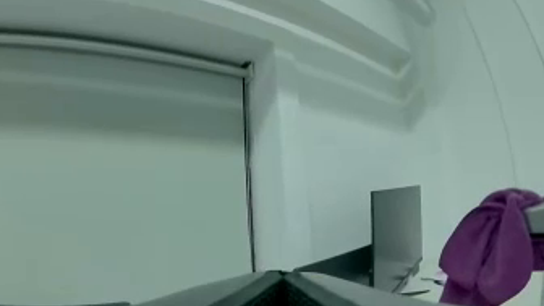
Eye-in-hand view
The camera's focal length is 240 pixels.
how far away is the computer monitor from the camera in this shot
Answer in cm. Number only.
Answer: 78
